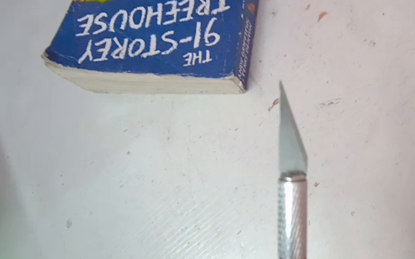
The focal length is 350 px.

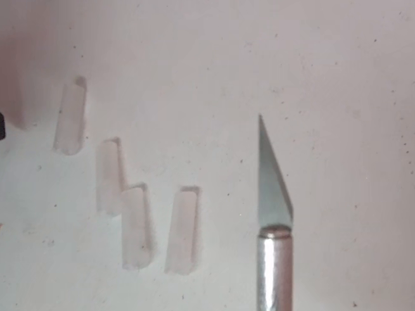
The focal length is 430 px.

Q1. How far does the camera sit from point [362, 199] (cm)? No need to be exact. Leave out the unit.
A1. 20

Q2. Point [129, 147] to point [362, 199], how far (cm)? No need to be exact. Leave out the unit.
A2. 14

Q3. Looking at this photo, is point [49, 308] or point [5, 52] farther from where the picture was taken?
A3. point [5, 52]

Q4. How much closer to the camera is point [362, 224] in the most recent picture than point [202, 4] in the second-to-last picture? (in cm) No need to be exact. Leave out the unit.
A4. 4

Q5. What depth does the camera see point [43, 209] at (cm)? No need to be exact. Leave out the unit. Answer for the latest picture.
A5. 27

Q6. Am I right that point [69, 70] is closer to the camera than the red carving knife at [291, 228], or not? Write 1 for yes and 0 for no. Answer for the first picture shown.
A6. 0

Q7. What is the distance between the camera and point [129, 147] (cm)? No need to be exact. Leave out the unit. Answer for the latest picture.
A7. 26

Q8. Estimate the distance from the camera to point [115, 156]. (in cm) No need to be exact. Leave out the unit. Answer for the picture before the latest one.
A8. 27

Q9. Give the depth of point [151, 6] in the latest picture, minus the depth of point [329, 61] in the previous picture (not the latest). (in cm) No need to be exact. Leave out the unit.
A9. 8

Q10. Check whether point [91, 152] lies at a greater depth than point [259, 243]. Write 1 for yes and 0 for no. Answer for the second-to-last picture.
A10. 1

